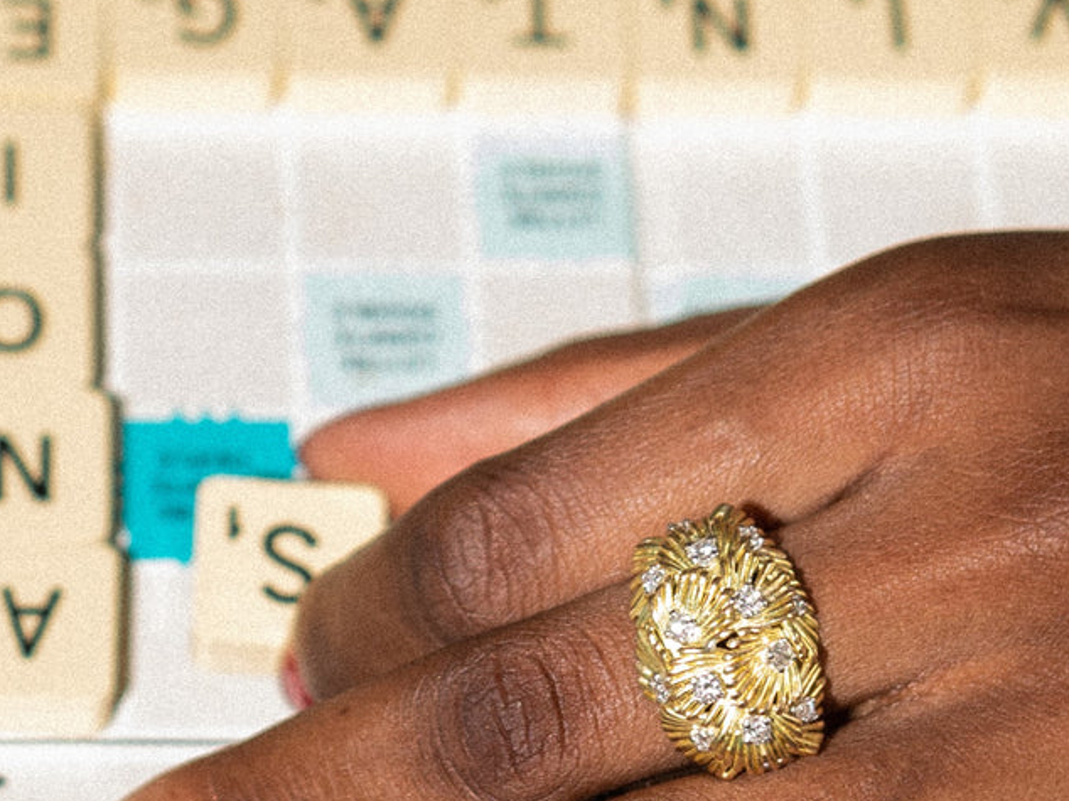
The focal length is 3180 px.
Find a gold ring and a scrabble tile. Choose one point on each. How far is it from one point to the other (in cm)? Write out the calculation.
Gold ring: at (729, 645), depth ≈ 28.6 cm
Scrabble tile: at (24, 639), depth ≈ 32.4 cm
Difference across the image ≈ 6.9 cm
Depth difference = 32.4 − 28.6 = 3.8 cm
Total distance = √(difference across the image² + depth difference²) = √(6.9² + 3.8²) = 7.9 cm
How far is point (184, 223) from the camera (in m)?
0.356
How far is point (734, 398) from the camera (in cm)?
30.2
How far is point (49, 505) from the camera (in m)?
0.334
